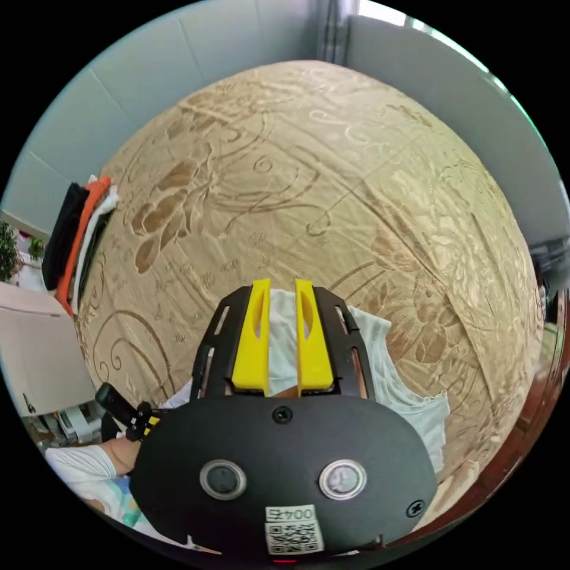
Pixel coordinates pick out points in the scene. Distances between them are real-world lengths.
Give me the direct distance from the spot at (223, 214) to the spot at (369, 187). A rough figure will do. 277mm.
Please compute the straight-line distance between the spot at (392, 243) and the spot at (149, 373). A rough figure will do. 528mm.
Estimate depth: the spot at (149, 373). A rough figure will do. 243mm.
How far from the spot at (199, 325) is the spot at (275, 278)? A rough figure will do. 147mm.
